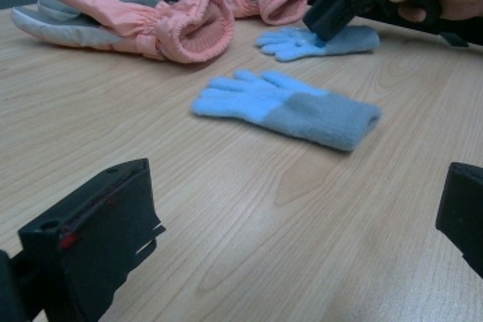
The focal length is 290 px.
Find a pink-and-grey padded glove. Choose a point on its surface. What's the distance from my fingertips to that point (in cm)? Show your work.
Where the fingertips would meet: pixel (293, 180), depth ≈ 11.4 cm
Pink-and-grey padded glove: pixel (180, 31), depth ≈ 24.4 cm
Ahead = object depth - fingertip depth = 24.4 - 11.4 = 13.0 cm
Right of the fingertips ≈ -8.4 cm
Down from the fingertips ≈ -11.7 cm
Straight-line distance = √(ahead² + right² + down²) = √(13.0² + (-8.4)² + (-11.7)²) = 19.4 cm
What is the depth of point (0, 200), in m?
0.153
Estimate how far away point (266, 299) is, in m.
0.121
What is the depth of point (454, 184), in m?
0.082
